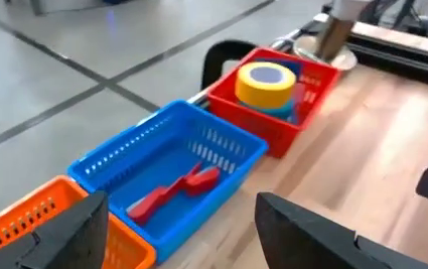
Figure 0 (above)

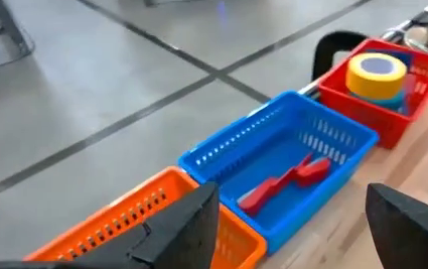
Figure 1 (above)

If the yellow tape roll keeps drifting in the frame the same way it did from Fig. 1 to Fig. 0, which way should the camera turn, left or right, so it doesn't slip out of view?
left
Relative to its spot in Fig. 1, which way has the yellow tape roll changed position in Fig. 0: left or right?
left
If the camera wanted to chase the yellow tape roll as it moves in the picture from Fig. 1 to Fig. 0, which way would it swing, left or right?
left
